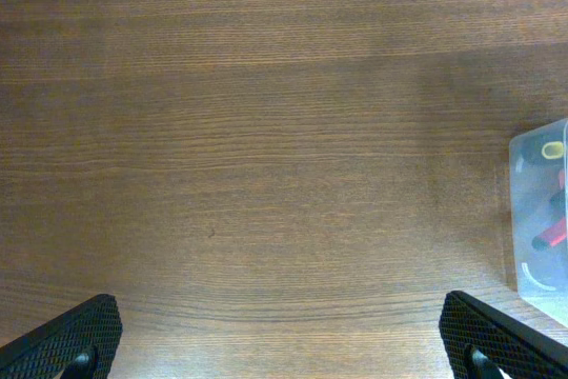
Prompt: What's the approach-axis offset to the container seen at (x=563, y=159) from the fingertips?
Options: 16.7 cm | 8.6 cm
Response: 16.7 cm

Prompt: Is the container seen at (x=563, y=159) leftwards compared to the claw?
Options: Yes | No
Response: No

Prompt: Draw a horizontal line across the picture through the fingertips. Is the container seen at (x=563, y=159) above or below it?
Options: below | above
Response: above

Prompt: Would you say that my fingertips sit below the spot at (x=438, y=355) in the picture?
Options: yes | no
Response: no

